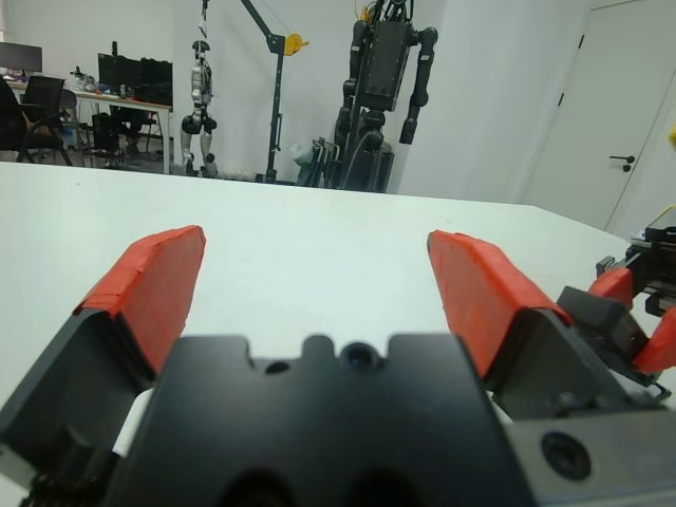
I'm checking: point (72, 42) further than 6 m from the camera?
no
Need to know if point (90, 246) is further from the camera than point (244, 59).
no
How far back from the lens is point (534, 175) in m?
2.81
camera to point (510, 196) distance pls
Answer in m.
2.96
What distance separates point (83, 192) from the camera in m?
0.40
